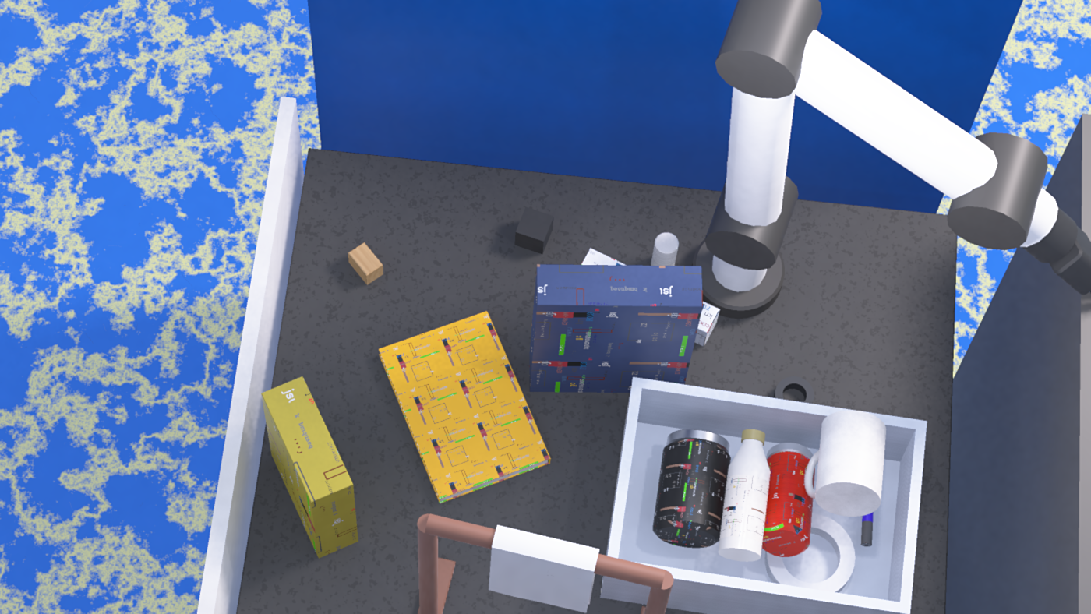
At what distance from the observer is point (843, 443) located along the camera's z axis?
10.159 ft

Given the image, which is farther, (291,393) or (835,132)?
(835,132)

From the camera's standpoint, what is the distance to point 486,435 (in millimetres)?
3251

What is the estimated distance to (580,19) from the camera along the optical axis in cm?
330.3

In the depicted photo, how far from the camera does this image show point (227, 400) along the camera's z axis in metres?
4.130

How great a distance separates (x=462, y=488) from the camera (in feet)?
10.562

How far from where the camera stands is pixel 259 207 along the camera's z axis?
428.0cm

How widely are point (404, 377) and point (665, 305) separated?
1.370ft

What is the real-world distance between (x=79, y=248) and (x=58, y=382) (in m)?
0.250

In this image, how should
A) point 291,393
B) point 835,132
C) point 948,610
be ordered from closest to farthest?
point 291,393
point 835,132
point 948,610

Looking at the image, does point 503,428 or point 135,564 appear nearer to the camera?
point 503,428

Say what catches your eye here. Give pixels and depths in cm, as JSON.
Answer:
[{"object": "jar", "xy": [692, 488], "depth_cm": 315.3}, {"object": "bottle", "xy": [745, 500], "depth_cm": 310.9}]

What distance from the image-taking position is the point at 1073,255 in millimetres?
2950

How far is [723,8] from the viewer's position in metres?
3.241

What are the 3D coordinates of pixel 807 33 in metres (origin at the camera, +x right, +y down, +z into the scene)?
(0.295, -0.308, 2.794)

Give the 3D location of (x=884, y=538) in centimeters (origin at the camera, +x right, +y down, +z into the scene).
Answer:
(44.1, 30.1, 323.0)

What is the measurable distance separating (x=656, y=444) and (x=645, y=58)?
0.531 m

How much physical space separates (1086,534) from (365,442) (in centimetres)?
94.0
